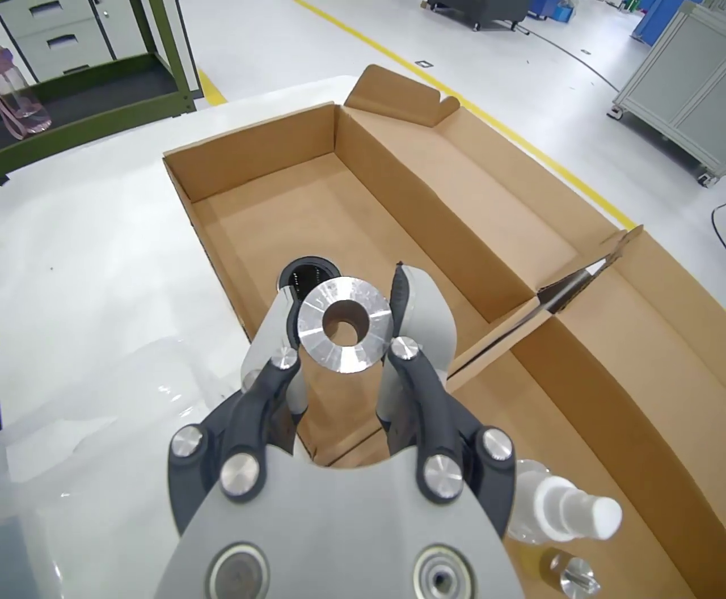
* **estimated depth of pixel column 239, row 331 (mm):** 258
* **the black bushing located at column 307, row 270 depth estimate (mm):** 215
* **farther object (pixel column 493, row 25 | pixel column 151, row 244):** pixel column 493, row 25
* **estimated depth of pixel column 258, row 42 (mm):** 2082
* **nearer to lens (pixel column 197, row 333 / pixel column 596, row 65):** pixel column 197, row 333
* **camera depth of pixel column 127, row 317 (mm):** 260
